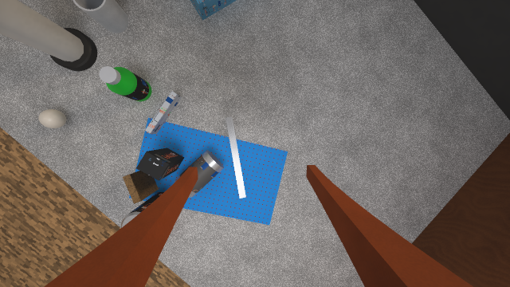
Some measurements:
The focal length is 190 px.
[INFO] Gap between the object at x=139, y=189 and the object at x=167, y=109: 3.3 inches
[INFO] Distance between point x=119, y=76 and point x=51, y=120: 8.3 inches
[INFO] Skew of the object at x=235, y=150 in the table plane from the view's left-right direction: 80 degrees
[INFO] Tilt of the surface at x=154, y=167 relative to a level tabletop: 0 degrees
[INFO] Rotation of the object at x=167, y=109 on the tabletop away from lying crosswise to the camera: 56 degrees
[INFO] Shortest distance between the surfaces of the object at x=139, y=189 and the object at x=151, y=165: 1.1 inches
